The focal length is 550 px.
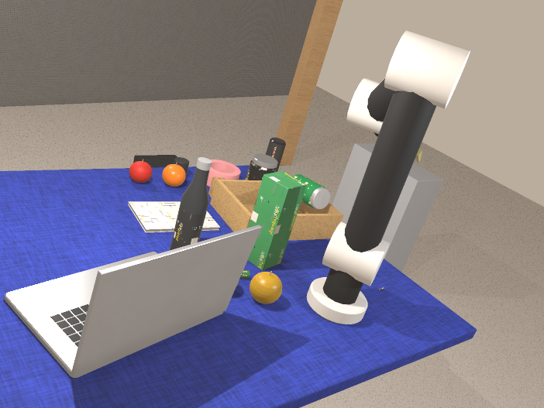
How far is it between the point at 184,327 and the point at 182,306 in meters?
0.069

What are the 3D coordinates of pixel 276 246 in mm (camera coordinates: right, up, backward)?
(10, -99, -1265)

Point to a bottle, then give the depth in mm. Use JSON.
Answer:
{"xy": [192, 207], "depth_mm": 1166}

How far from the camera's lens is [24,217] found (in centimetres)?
118.9

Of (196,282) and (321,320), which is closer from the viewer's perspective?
(196,282)

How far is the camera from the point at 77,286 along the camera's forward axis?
101.1cm

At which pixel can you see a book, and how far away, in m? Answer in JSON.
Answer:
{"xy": [163, 216], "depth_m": 1.350}

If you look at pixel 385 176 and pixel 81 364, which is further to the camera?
pixel 385 176

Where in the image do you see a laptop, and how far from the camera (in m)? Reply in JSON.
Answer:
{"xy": [132, 300], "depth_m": 0.822}

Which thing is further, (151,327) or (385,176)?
(385,176)

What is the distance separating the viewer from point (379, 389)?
7.534ft

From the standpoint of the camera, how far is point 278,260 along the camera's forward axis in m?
1.307

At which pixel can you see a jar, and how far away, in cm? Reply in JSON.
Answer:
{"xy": [314, 193], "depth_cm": 148.5}

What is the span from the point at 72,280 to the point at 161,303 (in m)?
0.240

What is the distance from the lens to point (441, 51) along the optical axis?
0.897m

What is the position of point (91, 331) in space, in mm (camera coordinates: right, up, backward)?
(-263, -187, -791)

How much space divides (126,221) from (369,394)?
1.418 metres

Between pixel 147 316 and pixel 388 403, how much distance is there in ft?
5.377

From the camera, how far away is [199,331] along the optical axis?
3.328 ft

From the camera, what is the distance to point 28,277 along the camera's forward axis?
101.4 centimetres

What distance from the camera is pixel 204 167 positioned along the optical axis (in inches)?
45.05
